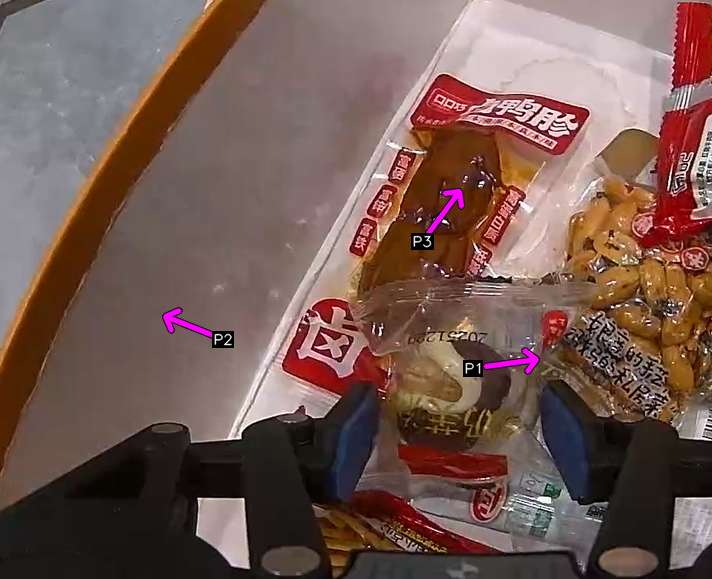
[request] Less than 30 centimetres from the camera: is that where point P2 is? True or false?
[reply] true
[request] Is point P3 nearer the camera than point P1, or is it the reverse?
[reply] point P1
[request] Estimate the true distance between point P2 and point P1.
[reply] around 9.2 centimetres
